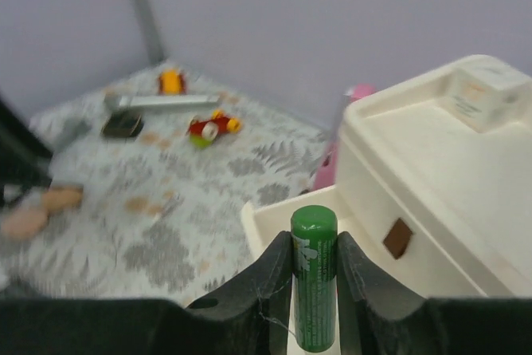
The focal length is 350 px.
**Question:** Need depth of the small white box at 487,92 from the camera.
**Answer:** 0.329 m

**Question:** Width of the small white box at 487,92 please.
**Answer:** 0.076 m

